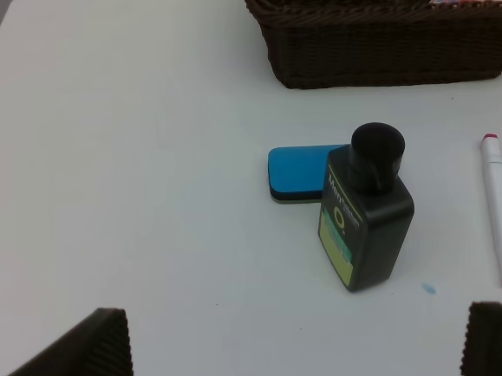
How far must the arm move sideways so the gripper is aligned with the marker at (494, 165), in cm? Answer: 18.4 cm to the right
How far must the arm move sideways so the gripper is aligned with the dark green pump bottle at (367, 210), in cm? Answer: 5.0 cm to the right
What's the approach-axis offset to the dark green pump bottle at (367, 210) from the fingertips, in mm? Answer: around 190 mm
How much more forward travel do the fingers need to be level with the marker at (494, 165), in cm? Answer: around 33.2 cm
